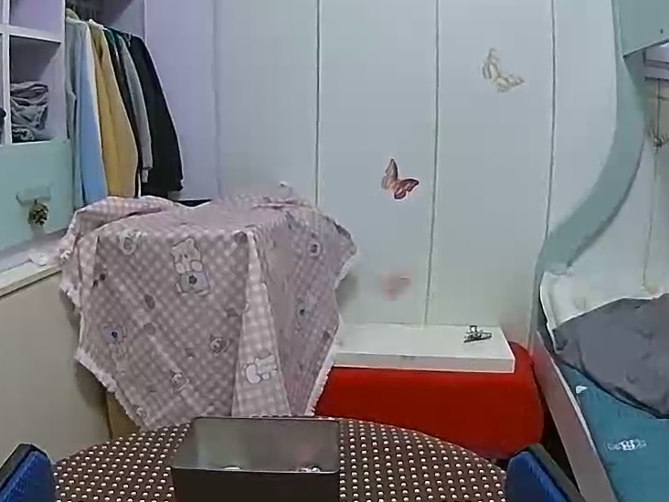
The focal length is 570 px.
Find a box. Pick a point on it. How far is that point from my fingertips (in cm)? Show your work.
Where the fingertips would meet: pixel (282, 449), depth ≈ 12.9 cm
Box: pixel (241, 475), depth ≈ 44.0 cm
Forward = object depth − fingertip depth = 44.0 − 12.9 = 31.1 cm
Right of the fingertips ≈ -3.0 cm
Down from the fingertips ≈ 11.0 cm
Total distance = √(forward² + right² + down²) = √(31.1² + (-3.0)² + 11.0²) = 33.1 cm
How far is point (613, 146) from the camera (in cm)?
157.2
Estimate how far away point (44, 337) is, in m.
1.205
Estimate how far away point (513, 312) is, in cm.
181.8
